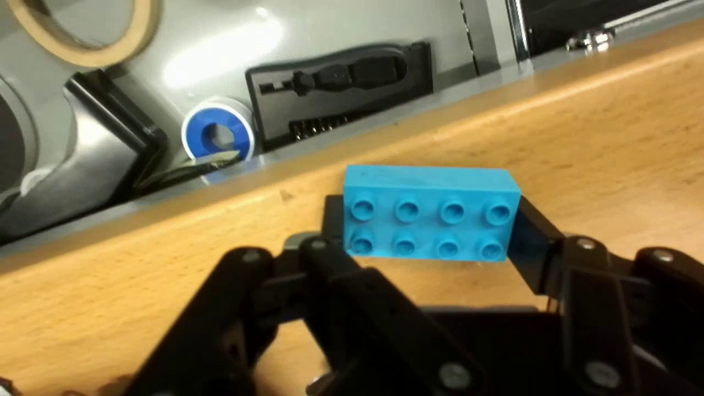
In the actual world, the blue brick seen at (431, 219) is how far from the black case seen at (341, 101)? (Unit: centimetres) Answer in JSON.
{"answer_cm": 15.3}

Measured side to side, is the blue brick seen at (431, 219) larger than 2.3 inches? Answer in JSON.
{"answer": false}

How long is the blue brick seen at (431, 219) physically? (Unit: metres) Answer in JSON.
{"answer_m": 0.064}

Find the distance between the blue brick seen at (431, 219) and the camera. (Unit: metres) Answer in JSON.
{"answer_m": 0.153}

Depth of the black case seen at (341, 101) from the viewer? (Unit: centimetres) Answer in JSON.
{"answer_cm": 28.0}

